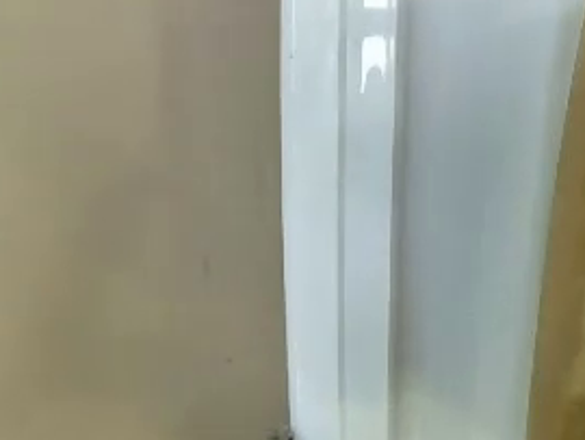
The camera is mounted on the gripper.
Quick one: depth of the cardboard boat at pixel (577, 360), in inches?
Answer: 6.1 in
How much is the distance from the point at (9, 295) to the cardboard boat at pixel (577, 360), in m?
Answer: 0.133 m
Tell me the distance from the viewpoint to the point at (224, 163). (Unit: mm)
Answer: 162 mm
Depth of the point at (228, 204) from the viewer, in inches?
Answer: 6.5 in
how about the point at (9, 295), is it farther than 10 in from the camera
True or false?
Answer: false
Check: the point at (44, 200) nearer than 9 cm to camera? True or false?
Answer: false
